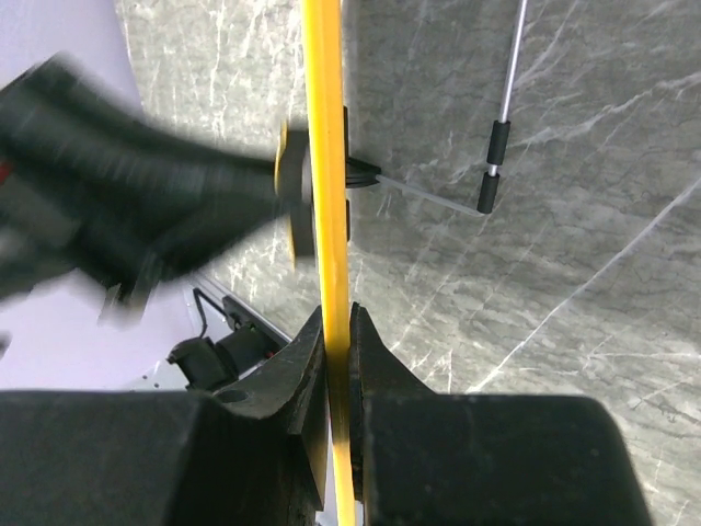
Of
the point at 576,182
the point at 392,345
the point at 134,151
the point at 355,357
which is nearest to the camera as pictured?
the point at 355,357

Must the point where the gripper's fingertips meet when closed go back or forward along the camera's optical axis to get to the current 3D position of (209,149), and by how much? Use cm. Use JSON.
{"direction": "forward", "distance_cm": 4.5}

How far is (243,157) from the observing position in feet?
0.650

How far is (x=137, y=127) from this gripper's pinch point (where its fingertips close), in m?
0.125

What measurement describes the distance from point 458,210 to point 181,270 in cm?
19.6

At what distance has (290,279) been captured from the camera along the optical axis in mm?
541

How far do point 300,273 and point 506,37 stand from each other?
34.6cm

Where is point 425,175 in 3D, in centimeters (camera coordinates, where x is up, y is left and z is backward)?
(6.4, -5.0, -32.4)

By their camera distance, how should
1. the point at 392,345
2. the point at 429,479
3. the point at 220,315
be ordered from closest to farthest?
the point at 429,479 < the point at 392,345 < the point at 220,315

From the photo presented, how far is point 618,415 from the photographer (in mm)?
289

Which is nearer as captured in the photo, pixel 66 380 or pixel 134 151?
pixel 134 151

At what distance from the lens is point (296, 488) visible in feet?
0.206

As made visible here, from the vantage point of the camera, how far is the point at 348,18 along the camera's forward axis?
0.314 m

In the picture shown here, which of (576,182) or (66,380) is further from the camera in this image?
(66,380)

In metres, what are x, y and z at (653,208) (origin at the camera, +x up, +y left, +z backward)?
(0.027, -0.155, -0.225)

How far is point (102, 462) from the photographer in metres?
0.030

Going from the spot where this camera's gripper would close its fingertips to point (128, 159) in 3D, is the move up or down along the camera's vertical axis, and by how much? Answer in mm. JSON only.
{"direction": "up", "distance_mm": 59}

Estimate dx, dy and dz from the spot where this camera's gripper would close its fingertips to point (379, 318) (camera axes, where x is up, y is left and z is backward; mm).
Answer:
(-40, -26, -291)

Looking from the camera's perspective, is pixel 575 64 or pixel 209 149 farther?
pixel 575 64

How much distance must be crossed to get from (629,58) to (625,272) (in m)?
0.115

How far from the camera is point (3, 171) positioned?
0.152m

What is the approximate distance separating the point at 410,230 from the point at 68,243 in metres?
0.245

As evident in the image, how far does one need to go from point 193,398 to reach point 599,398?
0.327 metres

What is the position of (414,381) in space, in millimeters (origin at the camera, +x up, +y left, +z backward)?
(-22, -10, -80)

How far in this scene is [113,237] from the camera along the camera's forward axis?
182 mm

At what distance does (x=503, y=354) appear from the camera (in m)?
0.340

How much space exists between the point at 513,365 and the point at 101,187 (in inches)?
11.86
